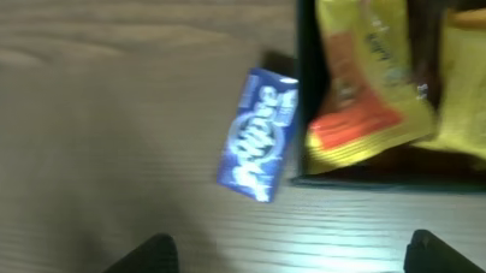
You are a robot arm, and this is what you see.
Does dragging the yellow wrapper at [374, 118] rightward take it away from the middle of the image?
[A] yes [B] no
A
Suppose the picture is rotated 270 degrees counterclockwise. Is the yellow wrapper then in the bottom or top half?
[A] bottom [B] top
A
